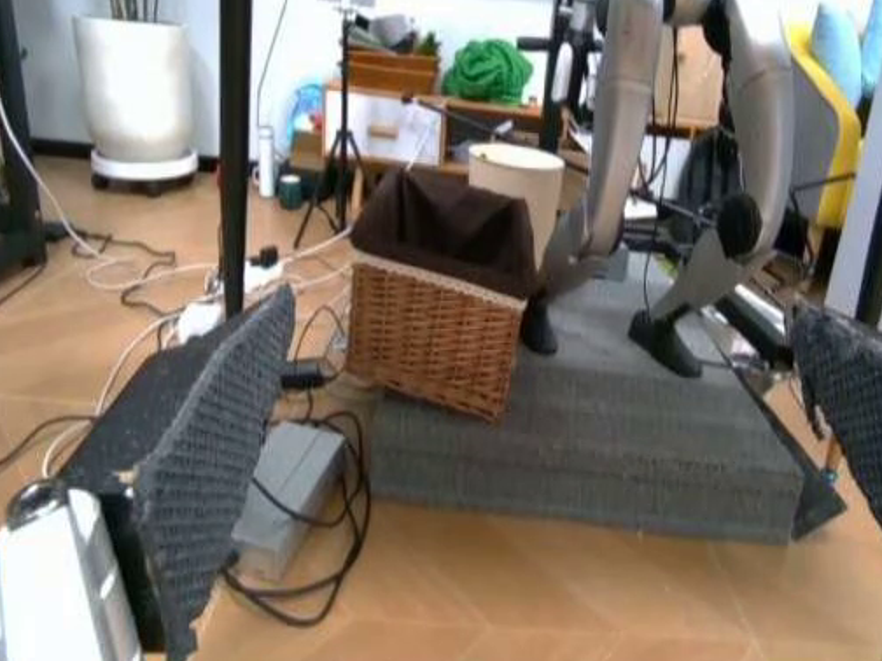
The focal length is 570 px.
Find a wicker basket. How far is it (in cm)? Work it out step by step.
Location: (434, 336)
Opposite edges: (353, 311), (513, 362)
Size in pixels = √((513 − 353)² + (362 − 311)²) = 168 px
True size ≈ 28.5 cm
Distance = focal length × true size ÷ size in pixels = 570 × 28.5 ÷ 168 = 96.7 cm
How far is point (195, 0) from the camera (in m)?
2.431
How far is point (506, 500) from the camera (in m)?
1.000
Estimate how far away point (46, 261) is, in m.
1.629
